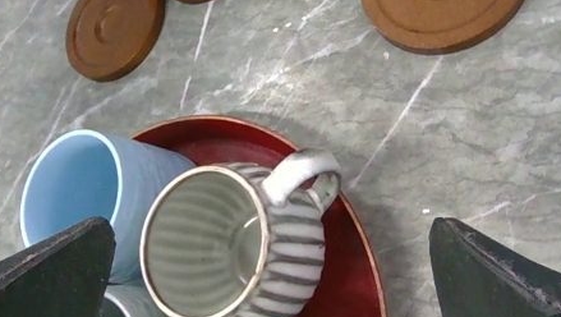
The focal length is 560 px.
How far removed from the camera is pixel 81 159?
1.238 feet

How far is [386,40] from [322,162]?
0.404 ft

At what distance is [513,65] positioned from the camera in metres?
0.326

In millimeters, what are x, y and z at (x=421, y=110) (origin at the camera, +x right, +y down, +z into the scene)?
(88, -30, 347)

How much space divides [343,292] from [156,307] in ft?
0.363

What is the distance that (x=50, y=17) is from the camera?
0.559 metres

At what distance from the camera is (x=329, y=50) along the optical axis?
39.1 centimetres

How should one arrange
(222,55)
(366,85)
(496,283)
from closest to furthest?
(496,283) → (366,85) → (222,55)

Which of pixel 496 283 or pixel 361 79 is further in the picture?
pixel 361 79

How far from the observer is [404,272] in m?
0.327

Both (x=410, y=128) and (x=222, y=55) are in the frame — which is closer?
(x=410, y=128)

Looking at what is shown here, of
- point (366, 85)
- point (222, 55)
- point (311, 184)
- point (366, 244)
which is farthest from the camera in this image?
point (222, 55)

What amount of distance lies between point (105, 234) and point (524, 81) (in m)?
0.264

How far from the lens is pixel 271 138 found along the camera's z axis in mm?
368

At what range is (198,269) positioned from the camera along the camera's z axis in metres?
0.340

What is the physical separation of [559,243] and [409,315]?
0.299ft

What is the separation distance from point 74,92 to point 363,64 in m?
0.282

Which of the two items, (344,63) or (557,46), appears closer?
(557,46)

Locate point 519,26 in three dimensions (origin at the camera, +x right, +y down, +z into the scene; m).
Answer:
(0.144, -0.080, 0.329)

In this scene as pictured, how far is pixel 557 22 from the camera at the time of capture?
12.57 inches

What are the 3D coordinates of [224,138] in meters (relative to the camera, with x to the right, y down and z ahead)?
(-0.041, -0.015, 0.407)

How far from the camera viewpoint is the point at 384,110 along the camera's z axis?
35.9cm

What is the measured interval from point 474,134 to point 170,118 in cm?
23.7
